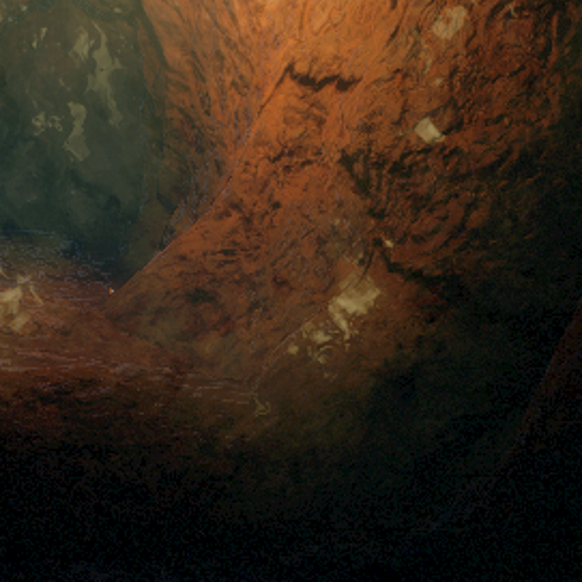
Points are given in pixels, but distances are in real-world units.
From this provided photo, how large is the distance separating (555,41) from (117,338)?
3804 millimetres

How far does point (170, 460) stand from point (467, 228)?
194 cm

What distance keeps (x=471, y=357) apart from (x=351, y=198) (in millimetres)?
1648

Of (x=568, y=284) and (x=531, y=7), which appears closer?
(x=568, y=284)

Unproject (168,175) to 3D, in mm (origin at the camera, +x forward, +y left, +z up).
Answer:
(9093, 1640, 1543)

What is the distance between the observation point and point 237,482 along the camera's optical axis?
3.16 meters

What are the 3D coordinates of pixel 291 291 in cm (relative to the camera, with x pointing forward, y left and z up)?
(513, 1, 0)

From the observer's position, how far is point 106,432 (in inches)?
123

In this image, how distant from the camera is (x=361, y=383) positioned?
11.7 feet

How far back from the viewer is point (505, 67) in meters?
3.78

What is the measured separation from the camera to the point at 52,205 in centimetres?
1070

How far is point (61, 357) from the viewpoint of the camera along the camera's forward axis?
483cm

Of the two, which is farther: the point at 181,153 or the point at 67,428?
the point at 181,153

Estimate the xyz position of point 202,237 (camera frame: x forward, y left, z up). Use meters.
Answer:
(6.07, 0.79, 0.48)

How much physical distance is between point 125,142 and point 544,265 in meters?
8.33

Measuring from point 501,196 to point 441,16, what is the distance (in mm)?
1331

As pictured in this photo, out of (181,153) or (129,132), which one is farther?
(129,132)

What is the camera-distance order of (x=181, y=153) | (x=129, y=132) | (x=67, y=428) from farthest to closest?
(x=129, y=132) → (x=181, y=153) → (x=67, y=428)

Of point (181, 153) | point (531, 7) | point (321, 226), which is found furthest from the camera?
point (181, 153)

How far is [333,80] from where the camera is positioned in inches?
219

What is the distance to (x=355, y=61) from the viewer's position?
517 centimetres

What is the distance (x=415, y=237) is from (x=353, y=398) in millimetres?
1025

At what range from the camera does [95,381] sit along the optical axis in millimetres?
3582
